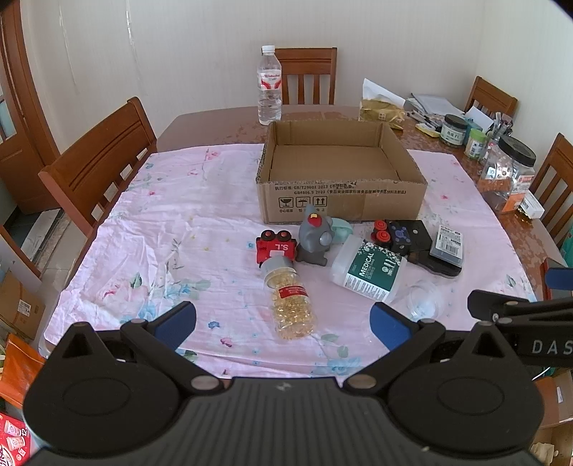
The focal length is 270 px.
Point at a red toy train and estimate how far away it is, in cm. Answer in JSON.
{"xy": [277, 247], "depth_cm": 34.1}
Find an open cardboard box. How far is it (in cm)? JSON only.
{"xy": [340, 201], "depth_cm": 37.3}
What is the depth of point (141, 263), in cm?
35.8
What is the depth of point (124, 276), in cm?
34.2
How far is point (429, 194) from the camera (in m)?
0.45
